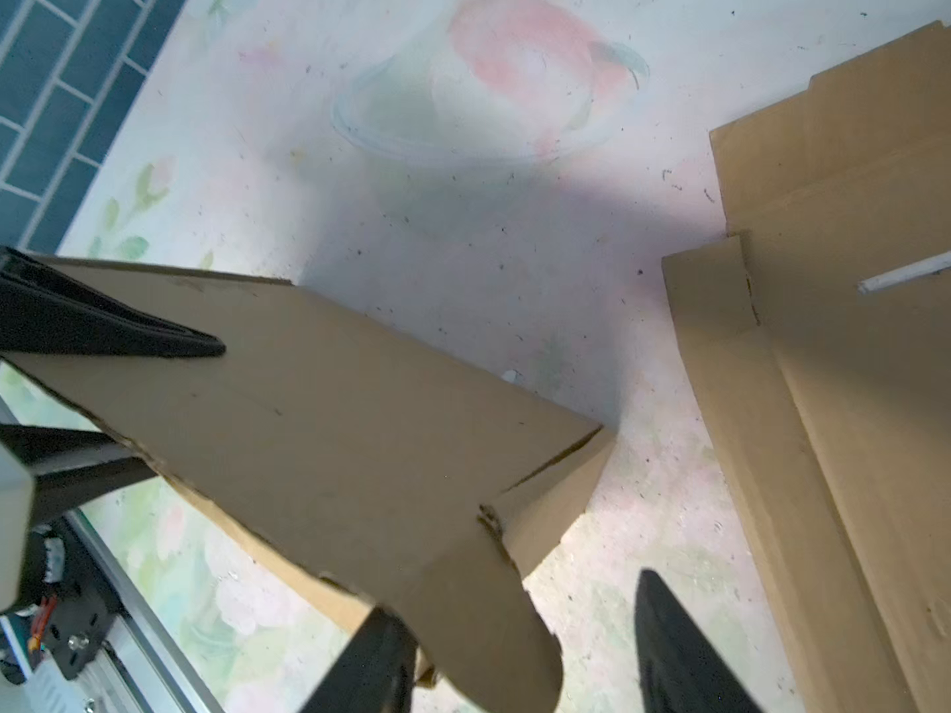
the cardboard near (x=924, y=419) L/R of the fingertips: Right
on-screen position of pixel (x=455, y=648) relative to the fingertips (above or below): Below
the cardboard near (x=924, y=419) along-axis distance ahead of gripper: 11.8 cm
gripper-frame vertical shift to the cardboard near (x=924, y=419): Down: 4.4 cm
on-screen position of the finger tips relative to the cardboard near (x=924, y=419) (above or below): Below
